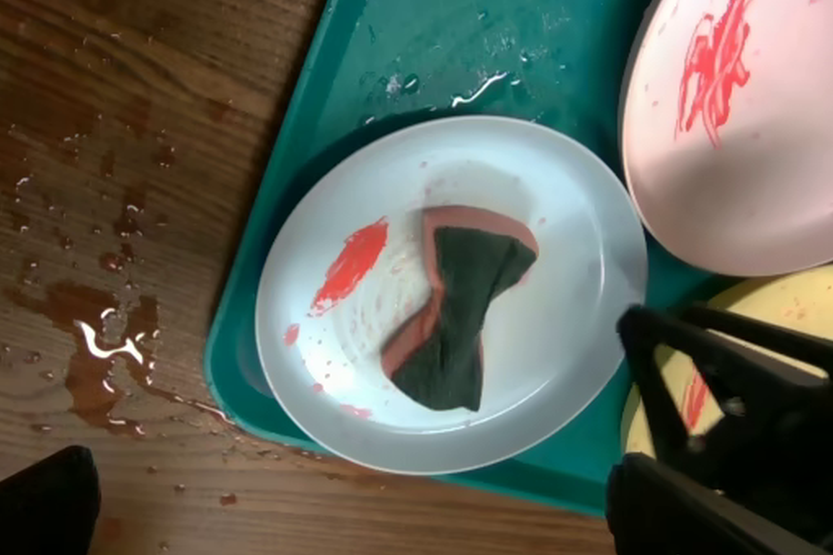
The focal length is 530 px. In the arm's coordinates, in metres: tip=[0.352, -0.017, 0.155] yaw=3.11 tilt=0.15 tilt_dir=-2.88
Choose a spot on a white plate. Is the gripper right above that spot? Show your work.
White plate: pixel (481, 162)
Spot straight below the gripper: (302, 231)
Error right in the picture ≈ 0.079 m
Error up in the picture ≈ 0.027 m
Picture right, in the arm's axes = (cos(yaw), sin(yaw)) = (cos(3.11), sin(3.11)) = (-1.000, 0.032)
Picture up, in the arm's axes = (-sin(yaw), cos(yaw)) = (-0.032, -1.000)
Move = error right × picture right + error up × picture up = 0.079 × (-1.000, 0.032) + 0.027 × (-0.032, -1.000) = (-0.080, -0.024) m
New position = tip + move = (0.352, -0.017) + (-0.080, -0.024) = (0.272, -0.041) m
Length of the move = √((-0.080)² + (-0.024)²) = 0.084 m
Lined up (within 0.02 m)? 0.084 ≥ 0.02, so no
